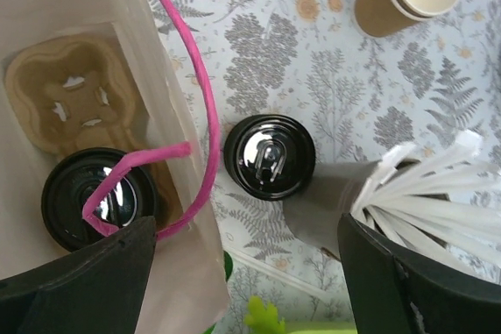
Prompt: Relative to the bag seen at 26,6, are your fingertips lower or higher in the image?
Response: Lower.

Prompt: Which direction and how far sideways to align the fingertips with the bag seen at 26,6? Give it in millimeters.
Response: 162 mm left.

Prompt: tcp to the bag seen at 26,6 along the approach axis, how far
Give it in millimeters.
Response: 174 mm.

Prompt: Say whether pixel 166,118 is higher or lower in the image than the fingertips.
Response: Higher.

